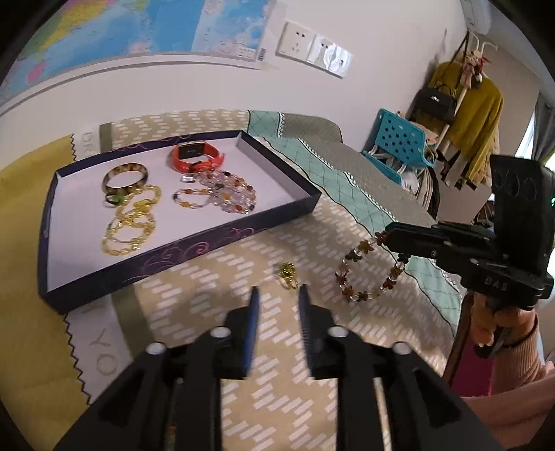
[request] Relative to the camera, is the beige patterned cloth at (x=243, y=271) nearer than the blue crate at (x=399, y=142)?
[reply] Yes.
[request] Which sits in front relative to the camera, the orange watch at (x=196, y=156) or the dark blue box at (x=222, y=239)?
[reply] dark blue box
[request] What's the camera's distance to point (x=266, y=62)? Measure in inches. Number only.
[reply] 12.7
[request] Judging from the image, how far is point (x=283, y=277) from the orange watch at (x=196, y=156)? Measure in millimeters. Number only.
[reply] 216
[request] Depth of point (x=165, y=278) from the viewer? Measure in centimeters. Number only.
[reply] 15.3
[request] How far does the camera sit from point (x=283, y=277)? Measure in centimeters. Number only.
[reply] 19.0
